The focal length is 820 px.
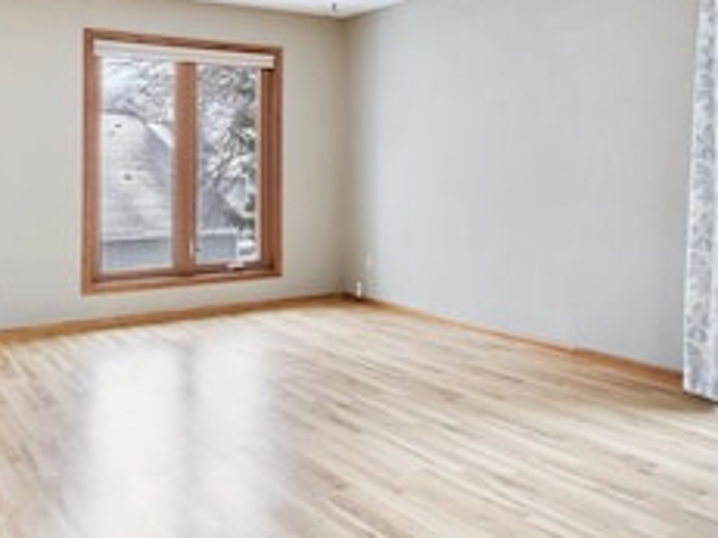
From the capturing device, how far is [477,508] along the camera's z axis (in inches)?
108

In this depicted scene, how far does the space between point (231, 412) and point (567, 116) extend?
98.4 inches

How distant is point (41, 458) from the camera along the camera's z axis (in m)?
3.39

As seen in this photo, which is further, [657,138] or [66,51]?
[66,51]

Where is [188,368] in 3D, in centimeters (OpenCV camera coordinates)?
(-89, 51, 474)

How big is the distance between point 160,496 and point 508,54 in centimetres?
342

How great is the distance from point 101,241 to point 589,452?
4140 millimetres

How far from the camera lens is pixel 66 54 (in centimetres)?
578

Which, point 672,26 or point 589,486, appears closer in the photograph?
point 589,486

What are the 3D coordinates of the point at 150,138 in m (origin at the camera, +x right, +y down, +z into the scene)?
(-1.52, -1.03, 6.32)

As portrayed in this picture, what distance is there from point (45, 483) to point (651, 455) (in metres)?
2.21

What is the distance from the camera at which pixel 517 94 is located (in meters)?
5.04

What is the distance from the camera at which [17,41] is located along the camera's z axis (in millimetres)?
5622

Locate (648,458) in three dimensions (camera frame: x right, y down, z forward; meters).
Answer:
(1.12, 0.71, 3.11)

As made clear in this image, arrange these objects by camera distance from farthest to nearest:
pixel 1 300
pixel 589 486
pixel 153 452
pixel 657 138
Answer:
1. pixel 1 300
2. pixel 657 138
3. pixel 153 452
4. pixel 589 486

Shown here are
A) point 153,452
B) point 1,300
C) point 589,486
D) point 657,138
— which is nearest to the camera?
point 589,486

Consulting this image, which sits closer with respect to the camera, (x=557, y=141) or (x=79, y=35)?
(x=557, y=141)

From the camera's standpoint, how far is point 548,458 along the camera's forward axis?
3170 mm

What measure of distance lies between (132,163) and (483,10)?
112 inches

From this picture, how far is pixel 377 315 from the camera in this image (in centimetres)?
621

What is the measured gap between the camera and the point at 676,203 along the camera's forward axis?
13.3 feet

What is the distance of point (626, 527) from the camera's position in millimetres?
2559

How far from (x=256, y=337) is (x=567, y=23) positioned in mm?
2804
